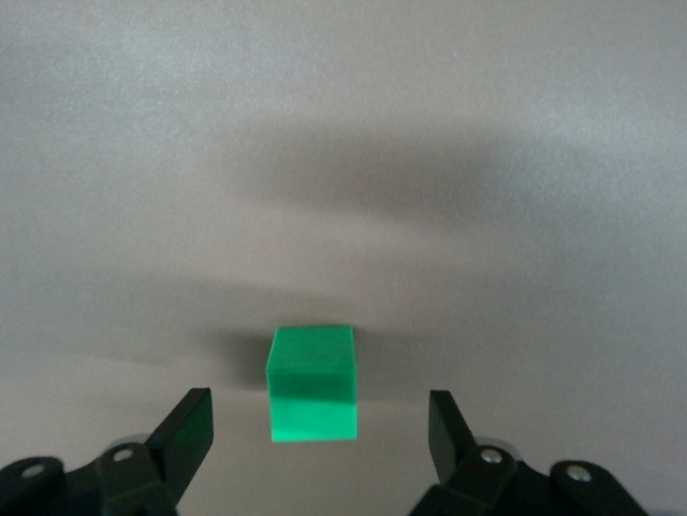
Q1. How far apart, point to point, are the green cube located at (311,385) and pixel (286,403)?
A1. approximately 11 mm

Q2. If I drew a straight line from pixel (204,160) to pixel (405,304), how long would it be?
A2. approximately 90 mm

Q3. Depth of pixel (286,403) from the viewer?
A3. approximately 144 mm

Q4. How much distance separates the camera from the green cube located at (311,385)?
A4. approximately 144 mm

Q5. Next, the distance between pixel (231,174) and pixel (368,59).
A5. approximately 60 mm

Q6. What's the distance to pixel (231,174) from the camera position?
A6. approximately 144 mm

